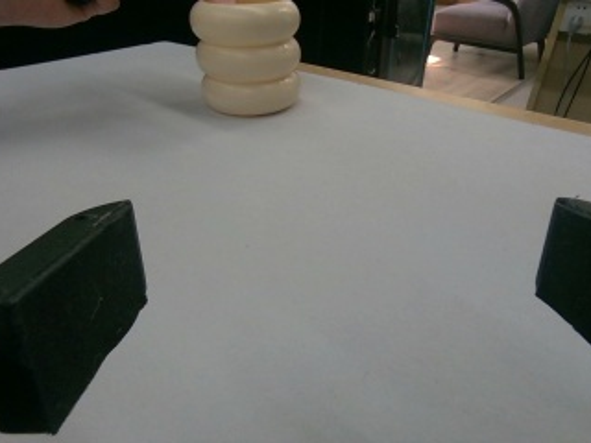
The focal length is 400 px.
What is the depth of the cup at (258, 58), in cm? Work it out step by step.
True size ≈ 9.8 cm
Opposite edges: (196, 58), (300, 58)
Size in pixels = 300 − 196 = 104 px
Distance from the camera = focal length × true size / size in pixels = 400 × 9.8 / 104 = 37.7 cm
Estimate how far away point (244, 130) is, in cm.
36.9
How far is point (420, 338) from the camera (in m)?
0.18
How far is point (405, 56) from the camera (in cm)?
183.0
